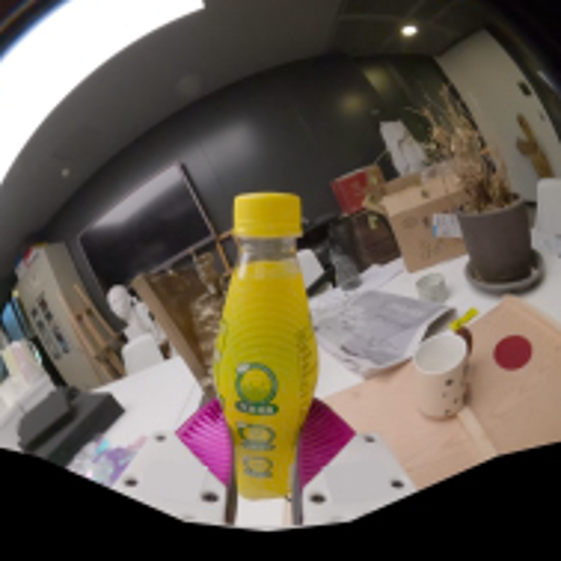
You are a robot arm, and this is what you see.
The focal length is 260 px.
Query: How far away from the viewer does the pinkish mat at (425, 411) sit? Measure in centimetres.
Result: Around 30.0 centimetres.
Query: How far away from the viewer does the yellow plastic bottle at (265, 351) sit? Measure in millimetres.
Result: That's 96 millimetres.
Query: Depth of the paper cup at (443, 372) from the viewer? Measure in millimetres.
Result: Somewhere near 262 millimetres.
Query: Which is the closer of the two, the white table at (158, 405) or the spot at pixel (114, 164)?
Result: Should be the white table at (158, 405).
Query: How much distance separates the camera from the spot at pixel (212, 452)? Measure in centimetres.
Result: About 8.3 centimetres.
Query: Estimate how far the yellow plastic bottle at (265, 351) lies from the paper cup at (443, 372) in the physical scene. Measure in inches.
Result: My estimate is 11.1 inches.
